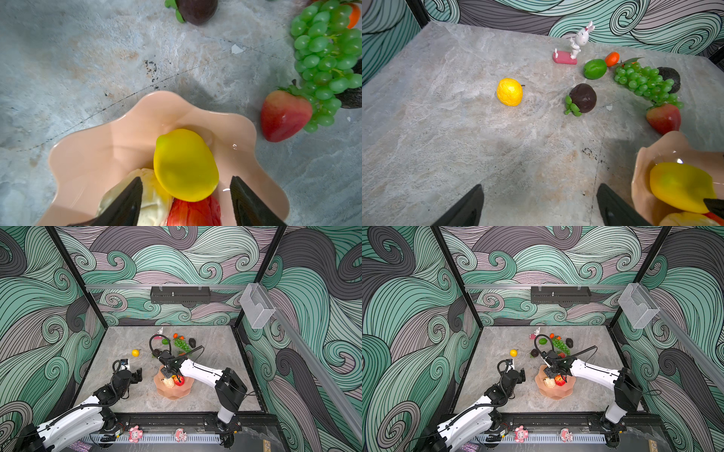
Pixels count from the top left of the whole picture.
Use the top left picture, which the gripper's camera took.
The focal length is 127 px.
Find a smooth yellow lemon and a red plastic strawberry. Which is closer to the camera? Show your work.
Smooth yellow lemon: at (185, 166), depth ≈ 11.6 cm
Red plastic strawberry: at (284, 115), depth ≈ 16.8 cm
Comparison: 11.6 < 16.8
Answer: smooth yellow lemon
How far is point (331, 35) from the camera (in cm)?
17.9
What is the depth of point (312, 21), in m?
0.183
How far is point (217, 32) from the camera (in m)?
0.202
